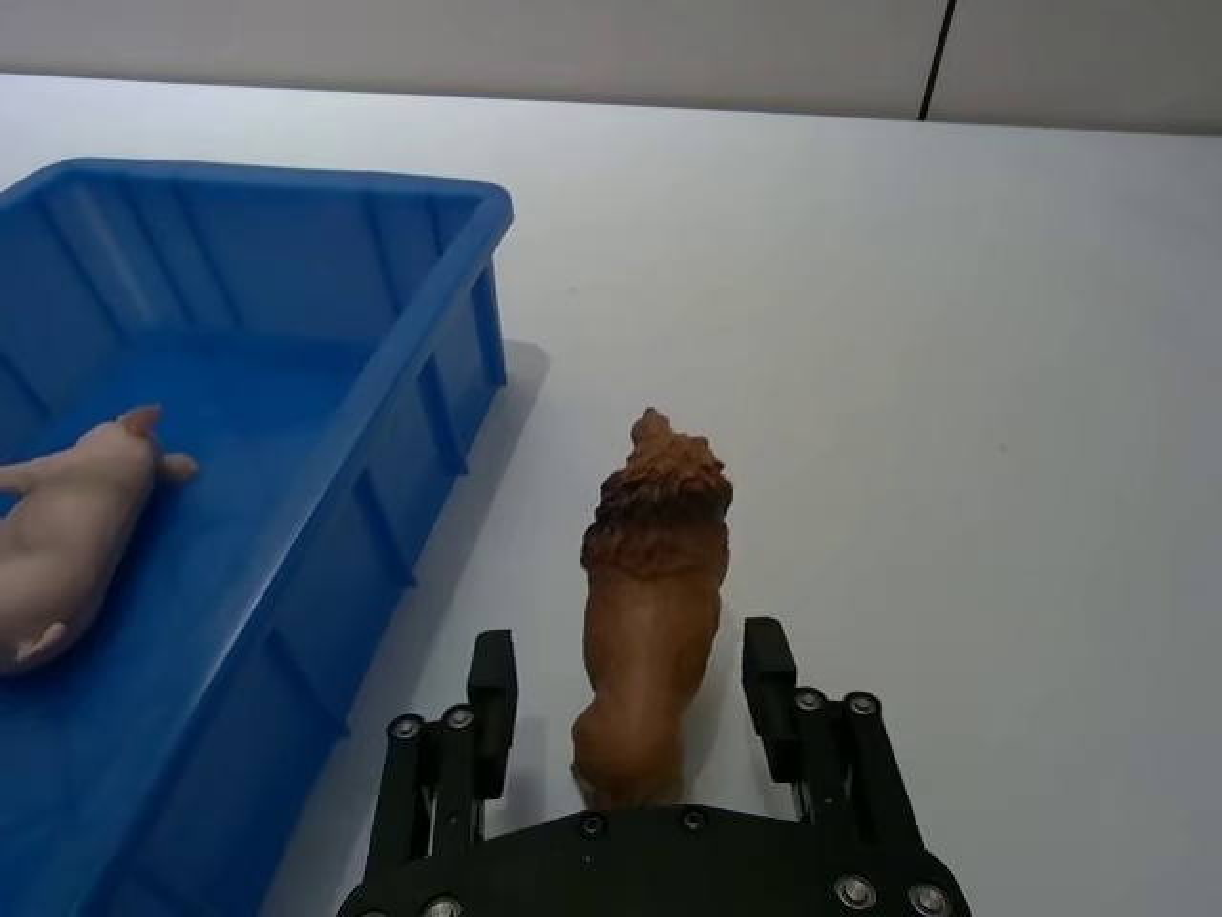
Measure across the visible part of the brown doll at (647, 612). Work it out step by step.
Actual span: about 2.8 cm
Edges: (587, 602), (717, 625)
Span in pixels = sqrt((717 - 587)^2 + (625 - 602)^2) = 132 px
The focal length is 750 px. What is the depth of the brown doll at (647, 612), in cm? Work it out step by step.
Depth = focal length * actual span / span in pixels = 750 * 2.8 / 132 = 15.9 cm
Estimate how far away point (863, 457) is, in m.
0.261
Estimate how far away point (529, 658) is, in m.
0.211
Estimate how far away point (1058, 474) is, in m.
0.253
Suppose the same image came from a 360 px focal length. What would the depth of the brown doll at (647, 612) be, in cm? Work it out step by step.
Depth = focal length * actual span / span in pixels = 360 * 2.8 / 132 = 7.6 cm
